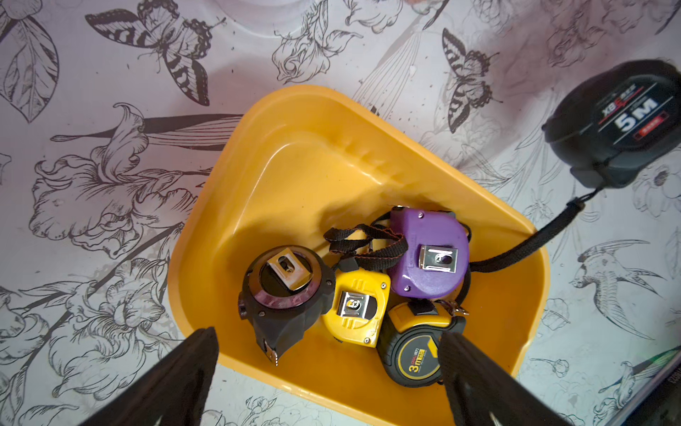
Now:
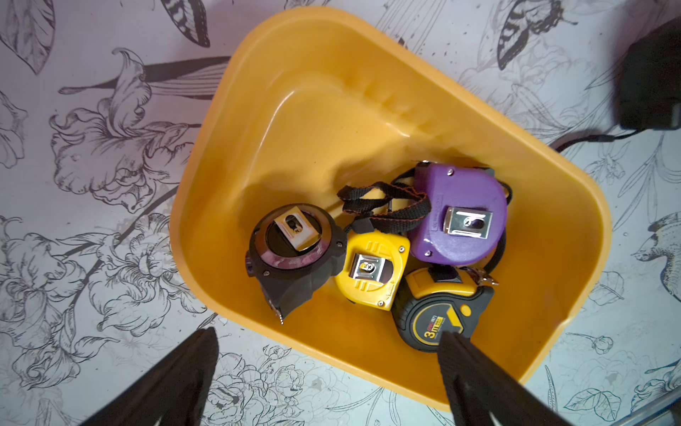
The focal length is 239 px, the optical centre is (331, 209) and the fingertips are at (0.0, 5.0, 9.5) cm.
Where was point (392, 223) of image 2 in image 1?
[375, 261]
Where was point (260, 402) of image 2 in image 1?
out of view
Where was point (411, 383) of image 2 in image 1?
[400, 419]
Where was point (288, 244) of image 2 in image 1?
[281, 284]
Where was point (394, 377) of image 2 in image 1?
[383, 415]
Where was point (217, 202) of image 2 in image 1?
[210, 246]
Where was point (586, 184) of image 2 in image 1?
[526, 225]
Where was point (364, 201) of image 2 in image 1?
[348, 242]
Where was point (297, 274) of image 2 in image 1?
[291, 313]
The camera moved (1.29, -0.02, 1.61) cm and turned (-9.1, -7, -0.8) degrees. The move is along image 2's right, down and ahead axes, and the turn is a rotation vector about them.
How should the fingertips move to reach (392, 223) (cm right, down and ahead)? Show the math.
Match in image 1: (375, 261)
Lens distortion: small
With the camera's turn undone = (375, 261) rotated by (9.1, 7, 0.8) degrees = (404, 224)
Shift in x = 404 - 392 = 12 px
Pixels from centre = 404 - 331 = 73 px
Depth = (focal length * move right - pixels from centre * move ahead) / shift = (239 * 1.29 - 73 * 1.61) / 12 = (308.31 - 117.53) / 12 = 190.78 / 12 = 15.9 cm
Right of the camera = (x - centre x) * depth / focal length = (392 - 331) * 15.9 / 239 = 4.1 cm
Down from the camera = (y - centre y) * depth / focal length = (223 - 209) * 15.9 / 239 = 0.9 cm
From the fingertips = (right, down, depth) - fingertips = (4.1, 0.9, 15.9) - (0.0, 5.0, 9.5) = (4.1, -4.1, 6.4) cm
Is that point where the fingertips would close? no
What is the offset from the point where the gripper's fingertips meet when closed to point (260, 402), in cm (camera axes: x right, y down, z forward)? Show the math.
Match in image 1: out of view, so can't triangulate
Depth ~ 22.1 cm
Right of the camera ~ -6.5 cm
Down from the camera ~ 16.8 cm
From the fingertips = (right, down, depth) - fingertips = (-6.5, 16.8, 22.1) - (0.0, 5.0, 9.5) = (-6.5, 11.8, 12.6) cm
Is that point where the fingertips would close? no
